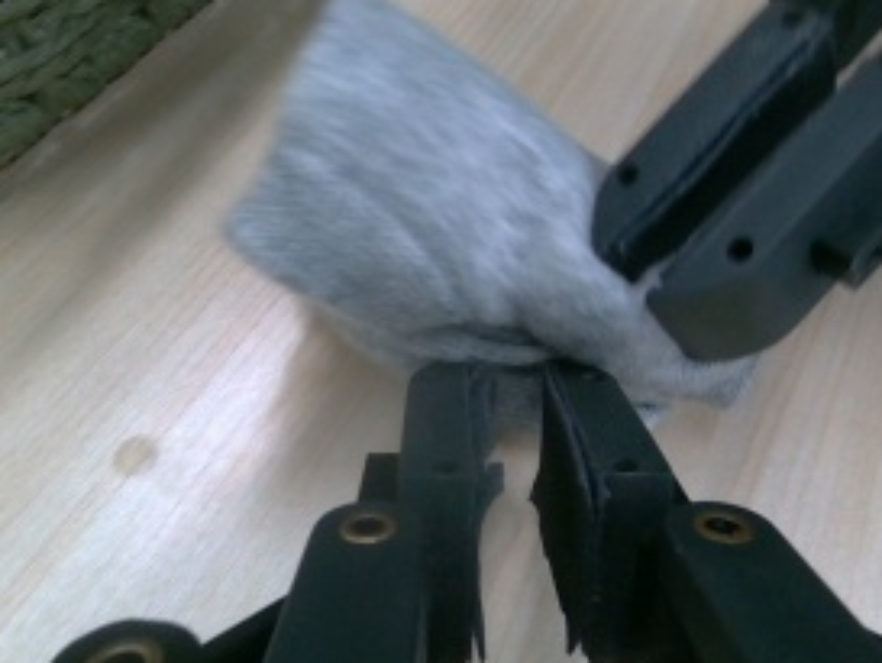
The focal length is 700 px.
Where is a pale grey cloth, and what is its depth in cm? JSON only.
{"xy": [411, 218], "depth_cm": 8.1}
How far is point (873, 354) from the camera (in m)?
0.148
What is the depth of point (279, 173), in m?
0.076
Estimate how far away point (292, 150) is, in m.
0.075
